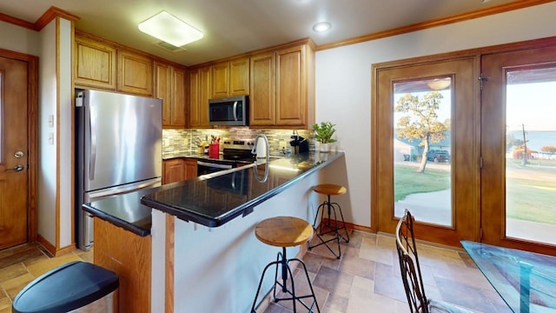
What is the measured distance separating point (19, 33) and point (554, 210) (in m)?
5.73

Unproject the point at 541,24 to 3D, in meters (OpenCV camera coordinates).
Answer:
(2.45, -1.22, 2.17)

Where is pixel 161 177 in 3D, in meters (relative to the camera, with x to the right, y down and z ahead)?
(-1.63, 0.30, 3.25)

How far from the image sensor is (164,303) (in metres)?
0.99

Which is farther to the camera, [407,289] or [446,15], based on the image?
[446,15]

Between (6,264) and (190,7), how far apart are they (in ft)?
9.99

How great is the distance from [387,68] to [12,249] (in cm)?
474

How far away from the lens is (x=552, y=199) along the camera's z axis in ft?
7.19

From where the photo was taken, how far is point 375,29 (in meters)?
2.74

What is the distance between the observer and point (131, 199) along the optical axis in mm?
1362

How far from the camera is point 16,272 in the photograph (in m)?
2.13

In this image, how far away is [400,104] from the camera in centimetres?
279

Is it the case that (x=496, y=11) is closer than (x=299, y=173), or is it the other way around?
(x=299, y=173)

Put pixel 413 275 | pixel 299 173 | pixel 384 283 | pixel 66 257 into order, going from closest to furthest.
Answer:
pixel 413 275 < pixel 299 173 < pixel 384 283 < pixel 66 257

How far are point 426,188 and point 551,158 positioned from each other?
1.05m

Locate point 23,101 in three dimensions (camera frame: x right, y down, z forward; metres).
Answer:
(-2.87, -0.62, 2.63)

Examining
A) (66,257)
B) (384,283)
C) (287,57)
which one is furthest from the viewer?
(287,57)

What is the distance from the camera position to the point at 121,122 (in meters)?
2.71

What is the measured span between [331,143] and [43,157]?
3.43 meters

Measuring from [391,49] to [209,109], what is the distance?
8.98 feet

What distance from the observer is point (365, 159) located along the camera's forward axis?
299 cm

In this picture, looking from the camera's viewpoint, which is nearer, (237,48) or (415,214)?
(415,214)

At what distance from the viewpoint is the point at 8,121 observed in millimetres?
2529
